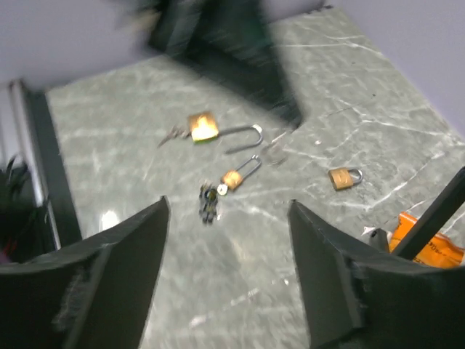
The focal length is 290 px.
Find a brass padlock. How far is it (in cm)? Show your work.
Pixel: (341, 177)
Opposite edges: (344, 168), (349, 187)
Apparent size = sqrt((349 - 344)^2 + (187 - 168)^2) = 20 px
Physical size ≈ 3.5 cm
Distance from the camera = focal length * physical size / apparent size = 290 * 3.5 / 20 = 50.8 cm
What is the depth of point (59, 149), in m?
0.508
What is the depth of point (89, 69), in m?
0.600
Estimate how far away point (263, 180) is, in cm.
49.6
